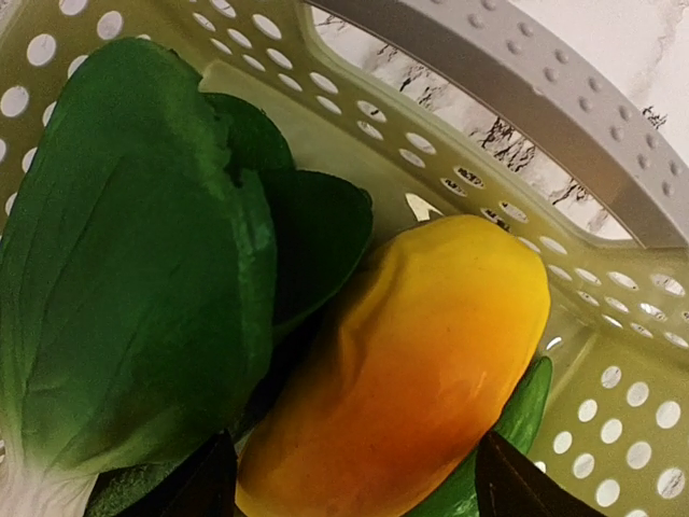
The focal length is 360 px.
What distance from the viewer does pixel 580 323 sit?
4.82 inches

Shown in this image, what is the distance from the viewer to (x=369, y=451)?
0.255 feet

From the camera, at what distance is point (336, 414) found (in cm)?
7.8

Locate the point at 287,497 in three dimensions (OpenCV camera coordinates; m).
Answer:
(-0.017, 0.061, 0.081)

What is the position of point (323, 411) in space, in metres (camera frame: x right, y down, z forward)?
(-0.006, 0.033, 0.078)

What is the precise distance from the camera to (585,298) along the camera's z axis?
106 millimetres

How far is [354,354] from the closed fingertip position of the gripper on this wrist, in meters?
0.037

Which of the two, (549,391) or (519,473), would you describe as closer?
(519,473)

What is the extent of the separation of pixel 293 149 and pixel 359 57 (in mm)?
44

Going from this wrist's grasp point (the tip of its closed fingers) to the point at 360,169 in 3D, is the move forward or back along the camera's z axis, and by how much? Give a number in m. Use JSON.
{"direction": "forward", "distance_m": 0.029}

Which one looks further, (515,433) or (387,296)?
(515,433)

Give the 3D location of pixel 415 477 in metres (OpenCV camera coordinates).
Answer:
(0.016, 0.052, 0.078)

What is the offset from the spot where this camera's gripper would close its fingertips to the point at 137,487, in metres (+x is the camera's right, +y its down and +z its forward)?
(-0.089, 0.038, 0.019)

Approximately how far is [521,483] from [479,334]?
0.117 ft

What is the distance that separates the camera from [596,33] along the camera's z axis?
0.113m

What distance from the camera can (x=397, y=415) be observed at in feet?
0.253

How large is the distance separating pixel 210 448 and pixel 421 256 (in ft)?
0.238

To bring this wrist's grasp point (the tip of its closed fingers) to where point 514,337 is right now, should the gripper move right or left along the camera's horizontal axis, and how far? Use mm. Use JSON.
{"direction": "right", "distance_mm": 38}

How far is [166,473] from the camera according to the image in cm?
10.9

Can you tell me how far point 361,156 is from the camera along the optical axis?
0.121 meters

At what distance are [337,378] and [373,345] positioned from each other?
1.1cm

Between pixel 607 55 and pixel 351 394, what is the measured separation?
6.64 inches

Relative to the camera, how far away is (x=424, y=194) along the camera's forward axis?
0.120 meters
